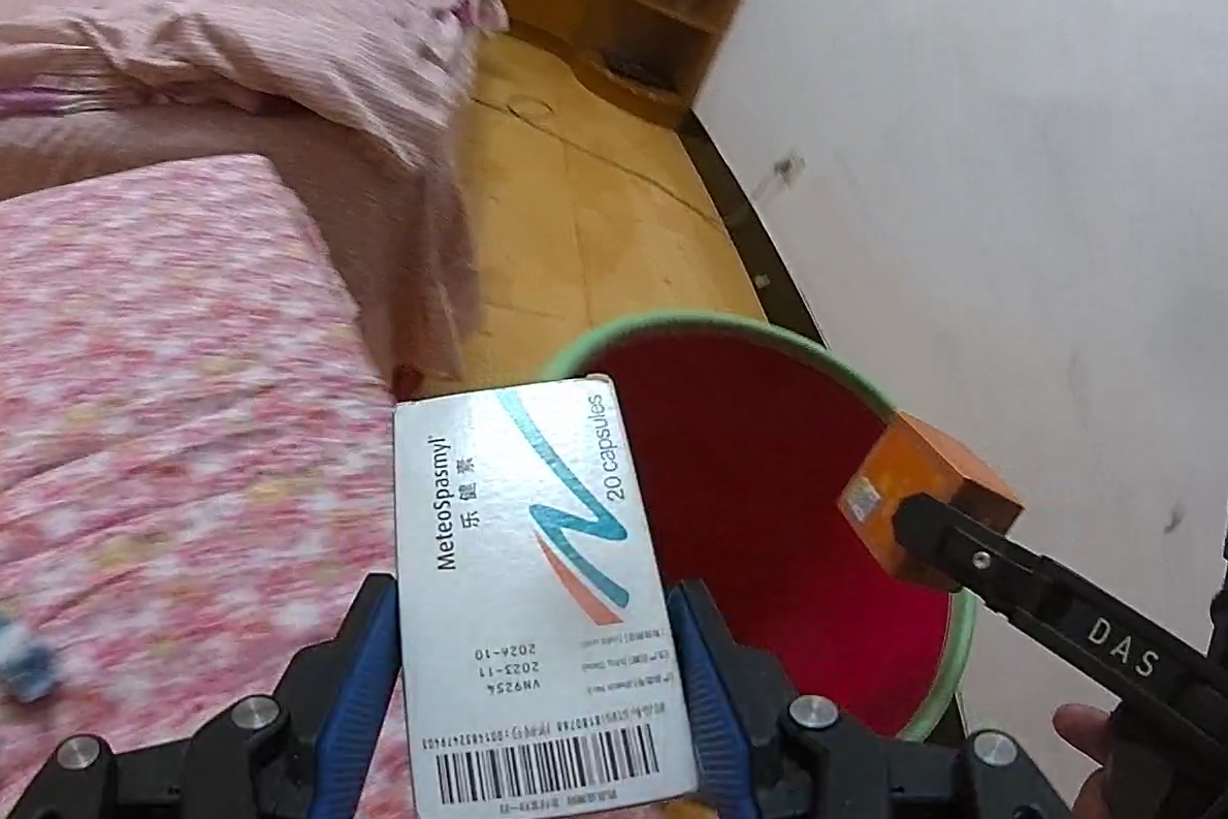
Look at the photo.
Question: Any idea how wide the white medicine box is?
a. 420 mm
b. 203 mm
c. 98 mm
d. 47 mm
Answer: d. 47 mm

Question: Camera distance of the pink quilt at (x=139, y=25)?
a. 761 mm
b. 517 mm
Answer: b. 517 mm

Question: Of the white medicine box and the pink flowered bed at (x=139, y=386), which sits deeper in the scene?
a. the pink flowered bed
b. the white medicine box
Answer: a. the pink flowered bed

